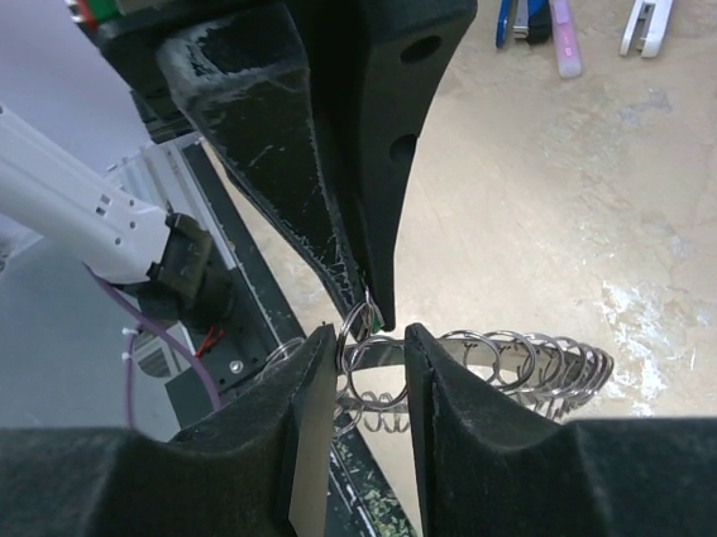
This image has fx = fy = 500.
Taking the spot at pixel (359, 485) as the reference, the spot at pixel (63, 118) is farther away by 7.0 inches.
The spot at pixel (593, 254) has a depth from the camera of 18.8 inches.
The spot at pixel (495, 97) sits 23.4 inches from the camera.
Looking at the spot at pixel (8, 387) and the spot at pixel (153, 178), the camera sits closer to the spot at pixel (8, 387).
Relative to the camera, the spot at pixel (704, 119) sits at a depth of 20.0 inches.
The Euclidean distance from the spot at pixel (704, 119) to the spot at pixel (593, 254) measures 7.7 inches.
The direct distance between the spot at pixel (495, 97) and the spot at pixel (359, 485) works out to 18.0 inches.
